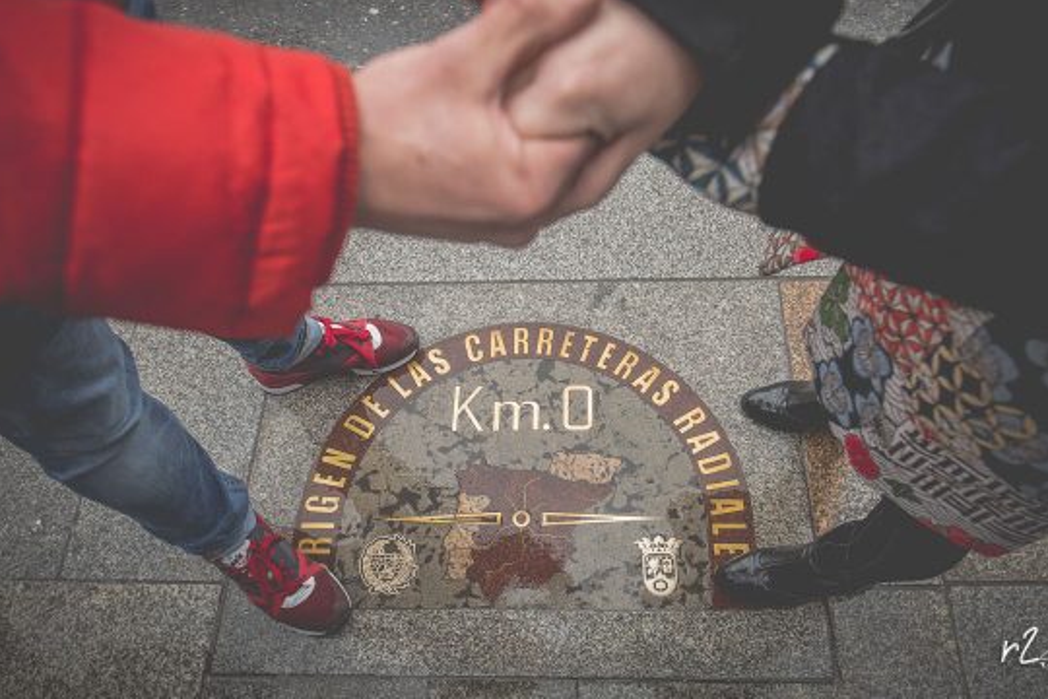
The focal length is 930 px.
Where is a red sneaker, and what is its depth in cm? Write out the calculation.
Position in the image: (346, 354)
Edges: (257, 379), (416, 332)
Apparent size = √((416 − 257)² + (379 − 332)²) = 166 px
Real size ≈ 27.9 cm
Distance from the camera = focal length × real size ÷ apparent size = 930 × 27.9 ÷ 166 = 156.3 cm
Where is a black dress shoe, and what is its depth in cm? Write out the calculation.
Position in the image: (779, 579)
Edges: (715, 577), (868, 585)
Apparent size = √((868 − 715)² + (585 − 577)²) = 153 px
Real size ≈ 22.0 cm
Distance from the camera = focal length × real size ÷ apparent size = 930 × 22.0 ÷ 153 = 133.7 cm
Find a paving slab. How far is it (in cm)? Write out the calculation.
Position in the image: (538, 645)
Edges: (218, 645), (829, 651)
Apparent size = √((829 − 218)² + (651 − 645)²) = 611 px
Real size ≈ 89.7 cm
Distance from the camera = focal length × real size ÷ apparent size = 930 × 89.7 ÷ 611 = 136.5 cm
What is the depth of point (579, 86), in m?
0.761
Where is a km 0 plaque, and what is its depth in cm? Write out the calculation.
Position in the image: (528, 480)
Edges: (307, 484), (742, 480)
Apparent size = √((742 − 307)² + (484 − 480)²) = 435 px
Real size ≈ 69.6 cm
Distance from the camera = focal length × real size ÷ apparent size = 930 × 69.6 ÷ 435 = 148.8 cm
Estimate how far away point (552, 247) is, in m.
1.747
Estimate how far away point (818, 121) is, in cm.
77.6
